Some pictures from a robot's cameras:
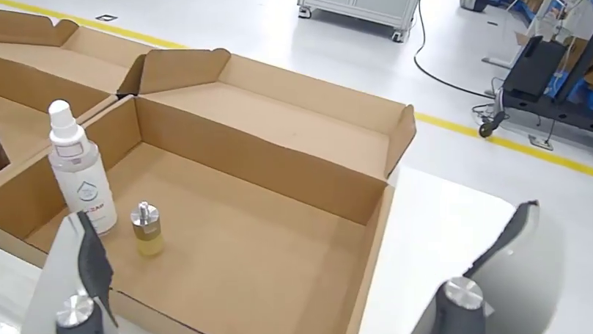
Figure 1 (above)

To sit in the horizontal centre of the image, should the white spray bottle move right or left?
Right

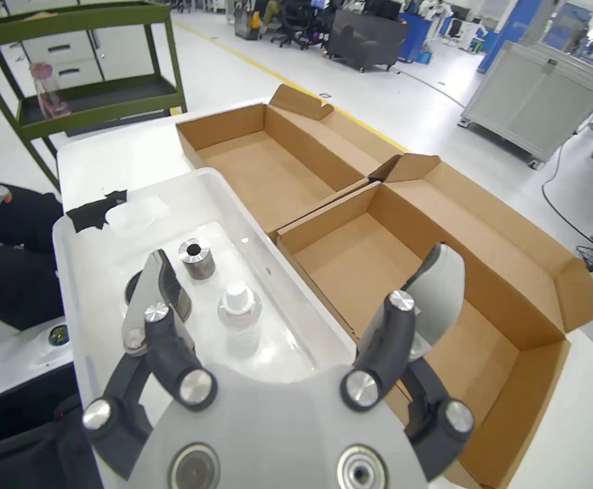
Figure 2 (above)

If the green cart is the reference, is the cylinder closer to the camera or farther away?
Closer

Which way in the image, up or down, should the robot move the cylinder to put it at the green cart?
Up

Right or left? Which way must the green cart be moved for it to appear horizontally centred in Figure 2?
Right

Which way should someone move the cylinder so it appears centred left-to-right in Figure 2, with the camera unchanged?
Right

